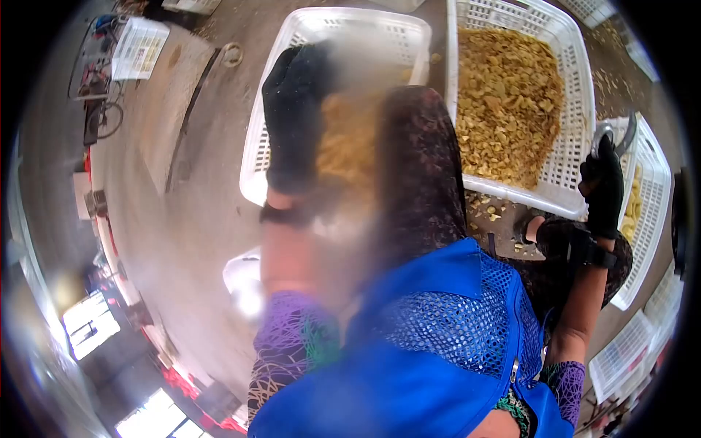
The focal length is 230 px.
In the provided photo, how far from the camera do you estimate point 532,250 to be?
1.843 ft

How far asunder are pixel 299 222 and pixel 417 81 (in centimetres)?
33.2

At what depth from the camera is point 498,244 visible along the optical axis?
1.978ft

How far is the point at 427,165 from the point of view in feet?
0.90

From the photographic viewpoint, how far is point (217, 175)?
38.57 inches

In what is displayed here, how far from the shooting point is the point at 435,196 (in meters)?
0.29

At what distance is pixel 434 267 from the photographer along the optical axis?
278 millimetres

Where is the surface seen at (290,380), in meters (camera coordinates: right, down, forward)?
(-0.051, 0.142, 0.162)

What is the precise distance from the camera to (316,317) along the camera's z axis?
24.2 cm

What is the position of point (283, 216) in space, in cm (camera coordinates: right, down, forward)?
(-7.6, -0.8, 26.4)

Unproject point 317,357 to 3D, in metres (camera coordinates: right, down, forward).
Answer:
(-0.031, 0.138, 0.201)

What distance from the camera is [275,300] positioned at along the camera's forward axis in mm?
258

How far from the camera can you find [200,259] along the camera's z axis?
1.22 metres
